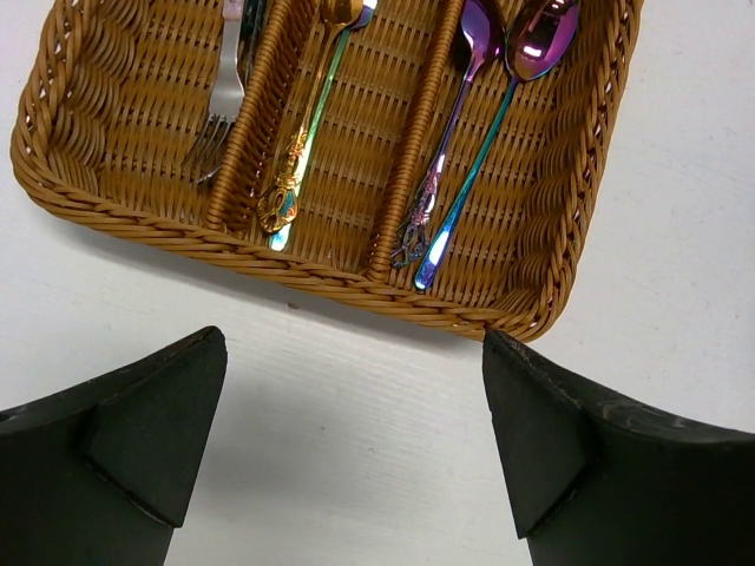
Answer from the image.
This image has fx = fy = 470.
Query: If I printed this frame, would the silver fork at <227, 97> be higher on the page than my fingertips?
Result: Yes
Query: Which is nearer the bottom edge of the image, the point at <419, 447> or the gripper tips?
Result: The point at <419, 447>
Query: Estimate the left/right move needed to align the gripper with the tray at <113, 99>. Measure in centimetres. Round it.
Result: Left: 15 centimetres
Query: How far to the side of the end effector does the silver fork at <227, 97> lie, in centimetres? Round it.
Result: Left: 8 centimetres
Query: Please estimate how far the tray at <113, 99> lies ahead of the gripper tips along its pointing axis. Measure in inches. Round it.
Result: 7 inches
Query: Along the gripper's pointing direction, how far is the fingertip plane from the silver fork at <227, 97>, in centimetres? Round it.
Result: 18 centimetres
